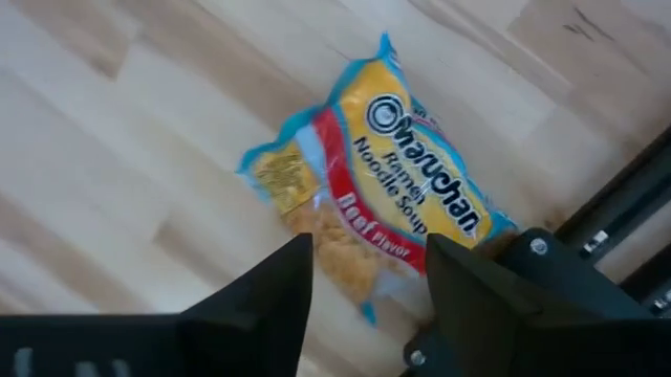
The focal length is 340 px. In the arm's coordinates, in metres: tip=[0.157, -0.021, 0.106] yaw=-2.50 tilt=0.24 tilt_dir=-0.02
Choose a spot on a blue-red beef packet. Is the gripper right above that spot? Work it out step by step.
Blue-red beef packet: pixel (388, 199)
Spot straight below the gripper: (385, 193)
Offset right in the image: about 0.002 m
Offset up in the image: about -0.003 m
Image right, in the arm's axes = (cos(yaw), sin(yaw)) = (cos(-2.50), sin(-2.50)) = (-0.801, -0.598)
Image up, in the arm's axes = (-sin(yaw), cos(yaw)) = (0.598, -0.801)
Move = offset right * image right + offset up * image up = 0.002 * (-0.801, -0.598) + (-0.003) * (0.598, -0.801) = (-0.003, 0.001) m
New position = tip + move = (0.157, -0.021) + (-0.003, 0.001) = (0.154, -0.020) m
Distance to move = sqrt((-0.003)^2 + 0.001^2) = 0.003 m
Lined up (within 0.02 m)? 0.003 < 0.02, so yes
